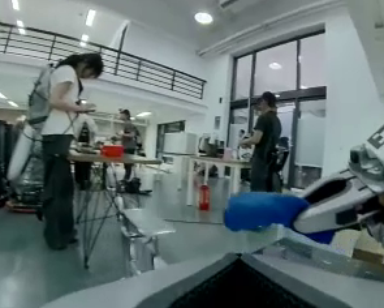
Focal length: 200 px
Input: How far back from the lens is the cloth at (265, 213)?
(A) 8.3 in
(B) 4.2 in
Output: A
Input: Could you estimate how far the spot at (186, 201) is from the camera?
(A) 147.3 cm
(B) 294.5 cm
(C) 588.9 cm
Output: B
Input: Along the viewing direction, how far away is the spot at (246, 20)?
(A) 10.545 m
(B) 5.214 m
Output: B
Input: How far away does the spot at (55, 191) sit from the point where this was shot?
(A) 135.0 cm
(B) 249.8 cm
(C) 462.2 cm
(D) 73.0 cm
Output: A
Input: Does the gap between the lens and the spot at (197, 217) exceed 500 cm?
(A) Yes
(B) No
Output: B
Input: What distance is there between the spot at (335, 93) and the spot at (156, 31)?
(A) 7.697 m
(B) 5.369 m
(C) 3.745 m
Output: B
